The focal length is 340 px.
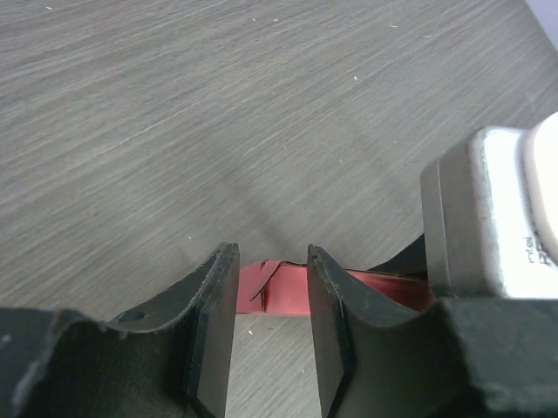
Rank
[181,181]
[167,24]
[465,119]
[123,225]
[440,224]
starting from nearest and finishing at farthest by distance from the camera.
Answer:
[440,224] < [123,225] < [181,181] < [167,24] < [465,119]

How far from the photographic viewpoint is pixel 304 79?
305 mm

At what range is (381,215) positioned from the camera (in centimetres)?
30.5

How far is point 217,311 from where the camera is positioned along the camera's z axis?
9.4 cm

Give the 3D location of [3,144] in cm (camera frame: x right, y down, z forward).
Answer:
(-16.8, -4.0, 20.5)

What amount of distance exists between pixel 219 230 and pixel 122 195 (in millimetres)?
68

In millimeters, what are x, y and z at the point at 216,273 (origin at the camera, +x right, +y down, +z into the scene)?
(-20, 20, 106)

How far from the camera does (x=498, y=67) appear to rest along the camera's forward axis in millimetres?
428

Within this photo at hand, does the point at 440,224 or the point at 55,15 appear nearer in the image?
the point at 440,224

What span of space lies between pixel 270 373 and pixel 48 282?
0.153 m

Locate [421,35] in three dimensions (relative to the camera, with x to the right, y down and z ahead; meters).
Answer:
(0.160, -0.198, 0.382)

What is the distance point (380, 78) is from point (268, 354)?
278 mm

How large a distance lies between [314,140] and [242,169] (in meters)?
0.072

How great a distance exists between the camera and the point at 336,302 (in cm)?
8.4

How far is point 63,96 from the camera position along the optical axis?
22.4 centimetres

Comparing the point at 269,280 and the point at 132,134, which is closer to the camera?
the point at 269,280

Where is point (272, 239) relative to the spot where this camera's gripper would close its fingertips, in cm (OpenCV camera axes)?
(-0.2, 0.4, 11.1)

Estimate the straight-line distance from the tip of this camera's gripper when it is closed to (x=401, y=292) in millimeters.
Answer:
74

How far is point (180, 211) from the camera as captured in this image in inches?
9.37

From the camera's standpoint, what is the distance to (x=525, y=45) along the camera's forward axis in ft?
1.524

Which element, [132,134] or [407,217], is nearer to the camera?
[132,134]

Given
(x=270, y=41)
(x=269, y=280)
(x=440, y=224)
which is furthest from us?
(x=270, y=41)

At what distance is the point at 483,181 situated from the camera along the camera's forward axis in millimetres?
73

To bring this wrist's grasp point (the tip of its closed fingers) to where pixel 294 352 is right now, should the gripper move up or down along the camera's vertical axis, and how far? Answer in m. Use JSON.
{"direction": "down", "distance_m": 0.085}

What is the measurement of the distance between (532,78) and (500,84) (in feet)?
0.241

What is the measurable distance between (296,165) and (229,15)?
0.141 metres

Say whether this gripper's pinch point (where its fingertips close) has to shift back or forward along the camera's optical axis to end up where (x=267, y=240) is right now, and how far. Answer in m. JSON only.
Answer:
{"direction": "forward", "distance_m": 0.109}
